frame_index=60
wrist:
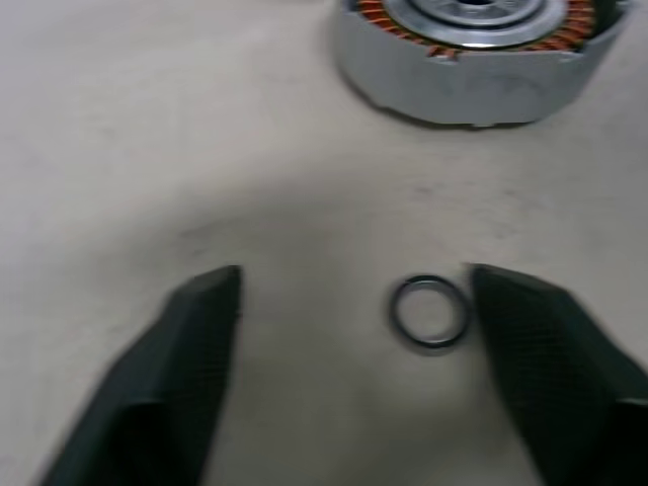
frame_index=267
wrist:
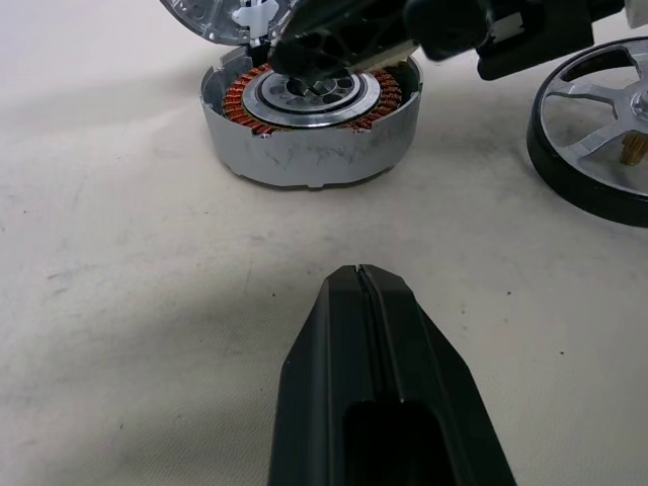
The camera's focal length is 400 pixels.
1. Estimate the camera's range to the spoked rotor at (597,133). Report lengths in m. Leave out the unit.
0.153
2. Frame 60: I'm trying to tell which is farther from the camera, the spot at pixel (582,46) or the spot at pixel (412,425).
spot at pixel (582,46)
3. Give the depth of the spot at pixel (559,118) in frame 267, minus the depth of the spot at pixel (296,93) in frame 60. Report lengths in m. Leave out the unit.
0.042
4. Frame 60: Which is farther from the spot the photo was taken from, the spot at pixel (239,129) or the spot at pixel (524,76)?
spot at pixel (239,129)
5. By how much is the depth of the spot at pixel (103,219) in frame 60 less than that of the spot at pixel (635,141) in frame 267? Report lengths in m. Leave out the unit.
0.034
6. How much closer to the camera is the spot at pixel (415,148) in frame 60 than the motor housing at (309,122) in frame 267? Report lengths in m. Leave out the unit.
0.026
